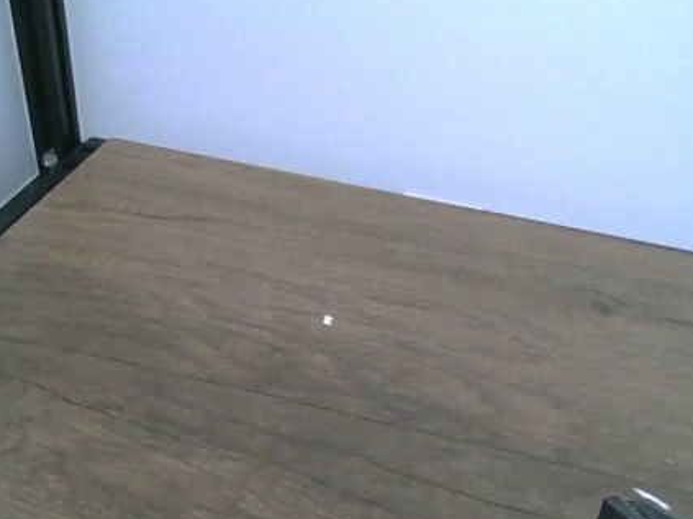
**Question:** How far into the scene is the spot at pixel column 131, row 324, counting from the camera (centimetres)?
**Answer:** ~34.8 centimetres

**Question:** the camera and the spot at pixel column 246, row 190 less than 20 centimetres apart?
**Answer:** No

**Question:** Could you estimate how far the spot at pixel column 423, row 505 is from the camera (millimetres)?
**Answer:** ~278 millimetres

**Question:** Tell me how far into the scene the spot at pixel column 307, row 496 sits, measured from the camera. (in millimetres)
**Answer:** ~271 millimetres

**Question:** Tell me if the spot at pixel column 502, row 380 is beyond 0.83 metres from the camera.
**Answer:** No

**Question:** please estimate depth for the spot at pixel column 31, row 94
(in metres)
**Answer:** ~0.497 metres

